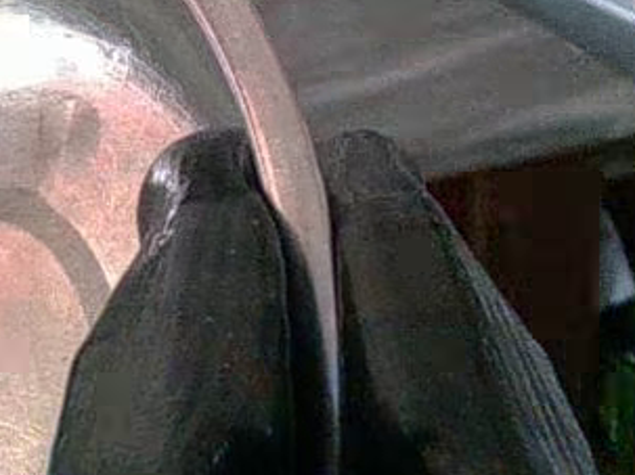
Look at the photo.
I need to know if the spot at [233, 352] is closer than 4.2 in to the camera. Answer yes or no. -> yes
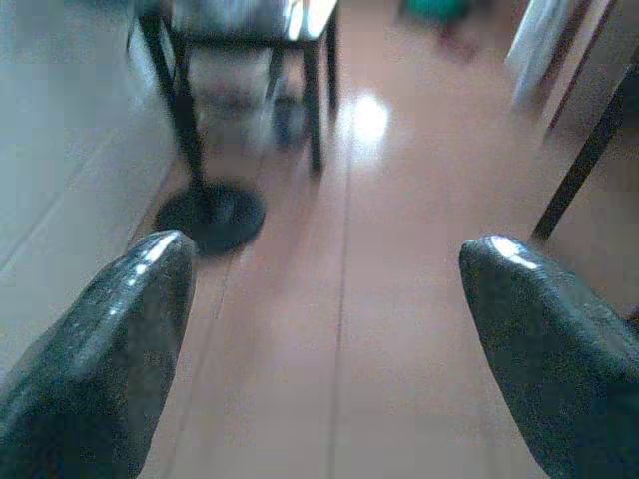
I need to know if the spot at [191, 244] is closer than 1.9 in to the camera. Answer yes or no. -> no
